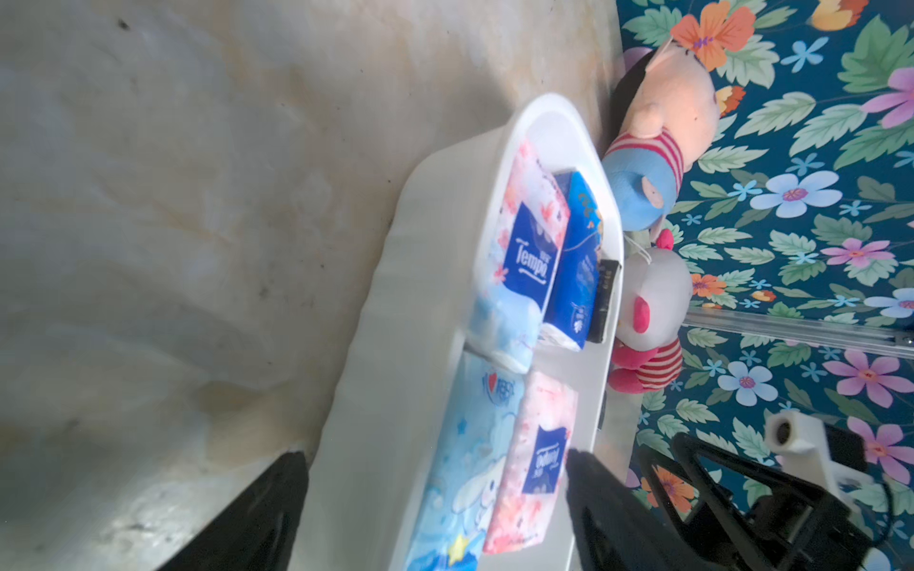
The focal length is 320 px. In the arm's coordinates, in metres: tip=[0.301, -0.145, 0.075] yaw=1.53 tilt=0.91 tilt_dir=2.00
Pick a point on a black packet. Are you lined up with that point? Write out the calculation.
Black packet: at (605, 302)
Spot straight below the gripper: (444, 467)
Offset right in the picture: about 0.125 m
Offset up in the picture: about 0.034 m
Picture right, in the arm's axes = (cos(yaw), sin(yaw)) = (cos(1.53), sin(1.53)) = (0.041, 0.999)
Picture up, in the arm's axes = (-sin(yaw), cos(yaw)) = (-0.999, 0.041)
Move = offset right * picture right + offset up * picture up = 0.125 * (0.041, 0.999) + 0.034 * (-0.999, 0.041) = (-0.029, 0.126) m
Goal = tip + move = (0.301, -0.145) + (-0.029, 0.126) = (0.272, -0.019) m
Length of the move = sqrt((-0.029)^2 + 0.126^2) = 0.129 m
Lined up (within 0.02 m)? 0.129 >= 0.02, so no
